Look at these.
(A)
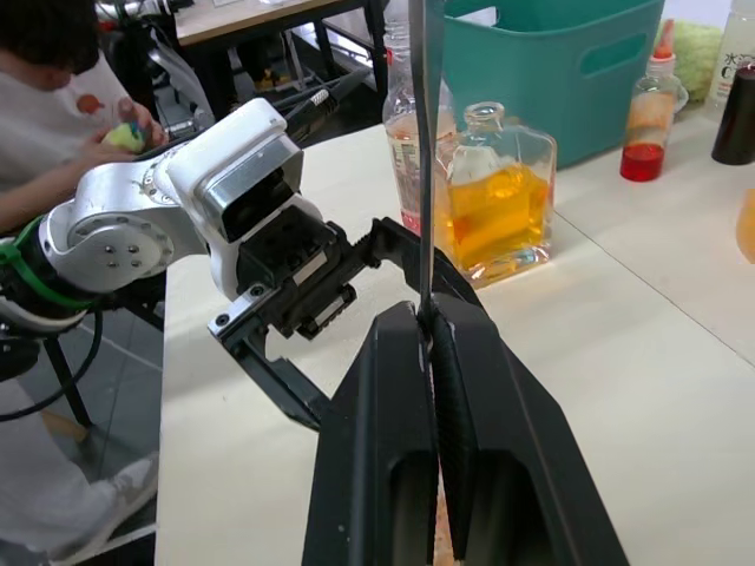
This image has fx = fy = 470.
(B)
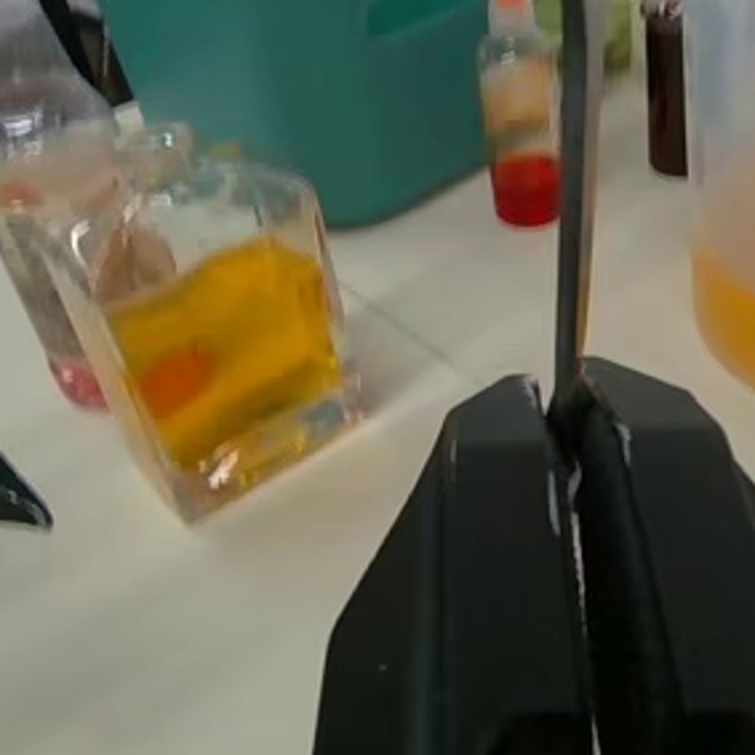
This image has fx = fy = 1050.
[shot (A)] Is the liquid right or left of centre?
right
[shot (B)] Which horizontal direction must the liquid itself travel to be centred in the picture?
right
